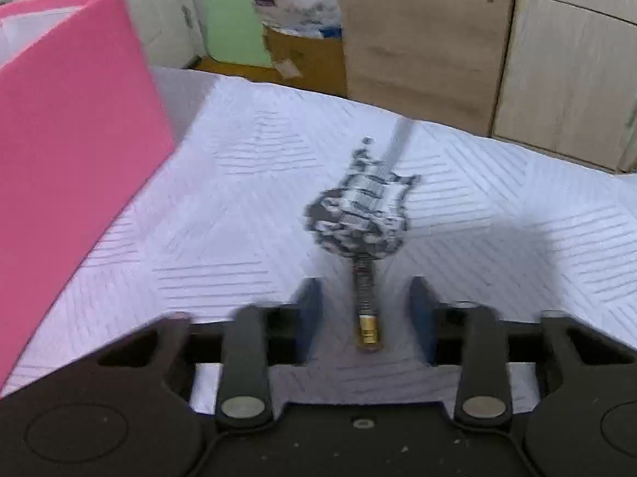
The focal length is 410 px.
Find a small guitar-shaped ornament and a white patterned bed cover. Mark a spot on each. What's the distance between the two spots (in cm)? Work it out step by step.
Small guitar-shaped ornament: pixel (357, 220), depth ≈ 19.7 cm
White patterned bed cover: pixel (515, 230), depth ≈ 18.8 cm
Difference in the image plane ≈ 7.7 cm
Depth difference = 19.7 − 18.8 = 0.9 cm
Total distance = √(difference in the image plane² + depth difference²) = √(7.7² + 0.9²) = 7.8 cm
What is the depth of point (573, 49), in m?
0.836
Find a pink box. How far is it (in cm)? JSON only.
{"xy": [50, 126], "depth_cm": 13.2}
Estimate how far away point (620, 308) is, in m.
0.156
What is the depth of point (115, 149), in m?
0.180
